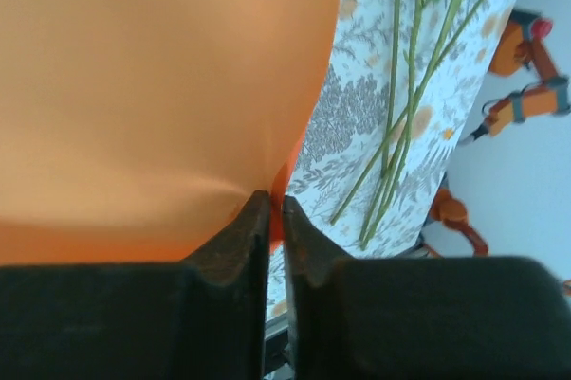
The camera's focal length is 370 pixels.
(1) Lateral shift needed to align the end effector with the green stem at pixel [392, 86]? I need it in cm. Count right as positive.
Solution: 12.2
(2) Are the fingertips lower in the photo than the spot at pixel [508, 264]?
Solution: no
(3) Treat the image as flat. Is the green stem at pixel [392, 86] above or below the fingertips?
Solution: above
